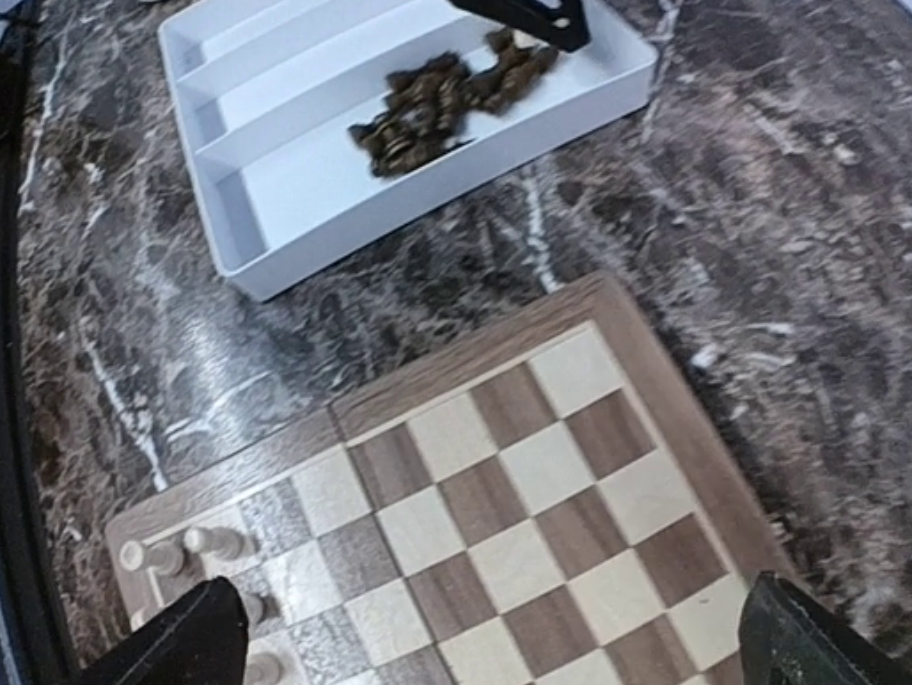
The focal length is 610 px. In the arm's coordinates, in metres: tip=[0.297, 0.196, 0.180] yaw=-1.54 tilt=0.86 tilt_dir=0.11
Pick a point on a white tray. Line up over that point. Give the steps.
White tray: pixel (281, 61)
Spot straight below the gripper: (528, 590)
Offset right in the picture ~ -0.168 m
Offset up in the picture ~ 0.334 m
Picture right, in the arm's axes = (cos(yaw), sin(yaw)) = (cos(-1.54), sin(-1.54)) = (0.031, -1.000)
Picture up, in the arm's axes = (-sin(yaw), cos(yaw)) = (1.000, 0.031)
Move = offset right * picture right + offset up * picture up = -0.168 * (0.031, -1.000) + 0.334 * (1.000, 0.031) = (0.329, 0.178) m
New position = tip + move = (0.297, 0.196) + (0.329, 0.178) = (0.626, 0.374) m
Length of the move = sqrt(0.329**2 + 0.178**2) = 0.374 m
Lined up before moving (within 0.02 m)? 0.374 >= 0.02, so no
